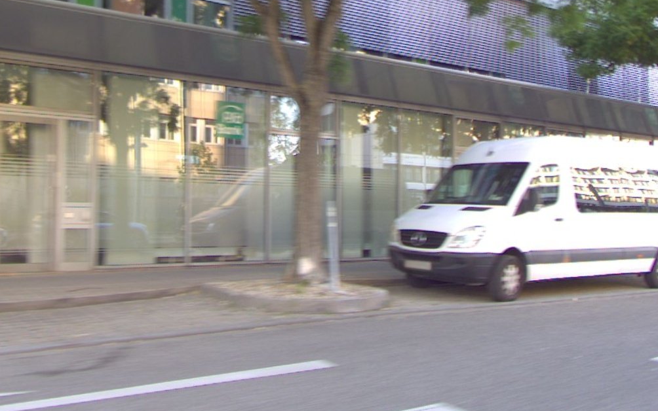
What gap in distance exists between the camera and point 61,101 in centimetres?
1109

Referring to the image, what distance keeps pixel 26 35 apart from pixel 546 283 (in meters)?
9.89

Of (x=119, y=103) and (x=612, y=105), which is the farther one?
(x=612, y=105)

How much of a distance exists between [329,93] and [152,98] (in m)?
4.12

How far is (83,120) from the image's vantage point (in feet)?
37.3

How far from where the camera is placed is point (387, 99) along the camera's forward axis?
1555 centimetres

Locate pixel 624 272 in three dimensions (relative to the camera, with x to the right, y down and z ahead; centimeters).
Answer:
(612, 135, 1452)

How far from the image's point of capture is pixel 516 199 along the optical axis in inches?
407

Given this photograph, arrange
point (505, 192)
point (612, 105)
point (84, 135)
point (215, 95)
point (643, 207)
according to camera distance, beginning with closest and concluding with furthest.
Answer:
point (505, 192) < point (84, 135) < point (643, 207) < point (215, 95) < point (612, 105)

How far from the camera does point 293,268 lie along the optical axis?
8957 millimetres

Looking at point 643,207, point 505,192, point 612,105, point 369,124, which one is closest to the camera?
point 505,192

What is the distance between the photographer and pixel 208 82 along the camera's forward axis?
1293 centimetres

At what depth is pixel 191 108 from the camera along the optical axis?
14.9m

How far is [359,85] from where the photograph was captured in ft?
47.0

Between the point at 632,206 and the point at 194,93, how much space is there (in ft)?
27.8

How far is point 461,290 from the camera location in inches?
428

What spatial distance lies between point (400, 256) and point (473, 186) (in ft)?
8.64

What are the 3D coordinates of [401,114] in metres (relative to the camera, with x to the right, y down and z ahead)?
(1.72, -2.14, 16.08)

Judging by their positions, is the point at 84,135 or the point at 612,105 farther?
the point at 612,105

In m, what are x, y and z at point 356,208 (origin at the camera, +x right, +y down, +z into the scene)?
(0.73, 0.07, 18.78)

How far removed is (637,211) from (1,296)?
10731 mm

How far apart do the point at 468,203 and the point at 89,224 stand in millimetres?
6436

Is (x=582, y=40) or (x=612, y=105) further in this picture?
(x=612, y=105)
